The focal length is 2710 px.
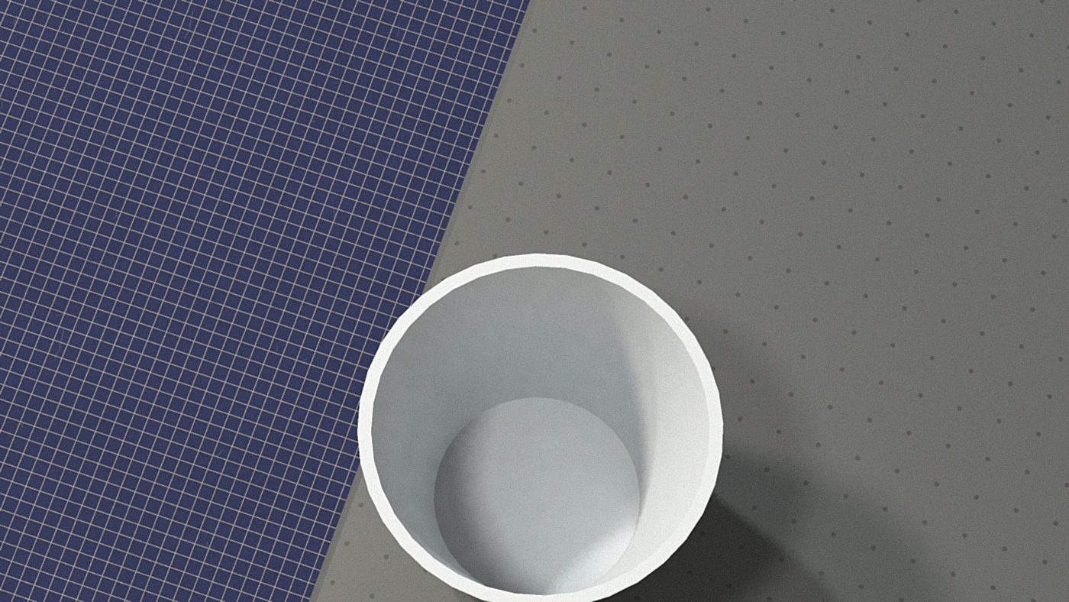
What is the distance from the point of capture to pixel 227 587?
1484 millimetres

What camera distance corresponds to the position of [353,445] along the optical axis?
4.948 feet

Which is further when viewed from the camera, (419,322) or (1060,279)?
(1060,279)

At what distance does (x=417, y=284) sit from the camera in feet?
5.037

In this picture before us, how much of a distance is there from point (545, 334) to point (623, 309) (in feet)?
0.103

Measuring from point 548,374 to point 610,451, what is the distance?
0.027 m

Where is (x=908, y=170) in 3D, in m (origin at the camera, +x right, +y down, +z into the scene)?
(0.098, -0.034, 0.712)

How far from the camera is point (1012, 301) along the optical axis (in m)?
0.702

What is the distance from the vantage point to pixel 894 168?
28.04 inches

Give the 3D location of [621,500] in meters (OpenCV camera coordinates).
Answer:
(0.022, 0.050, 0.682)

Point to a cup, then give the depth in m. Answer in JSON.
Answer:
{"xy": [540, 430], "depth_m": 0.687}

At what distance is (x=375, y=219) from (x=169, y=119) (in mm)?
134

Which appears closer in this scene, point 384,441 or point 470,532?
point 384,441

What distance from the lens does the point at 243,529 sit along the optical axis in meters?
1.494

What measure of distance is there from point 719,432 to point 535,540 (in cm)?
8.4

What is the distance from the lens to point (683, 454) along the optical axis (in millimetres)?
637

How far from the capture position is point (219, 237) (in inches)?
60.71
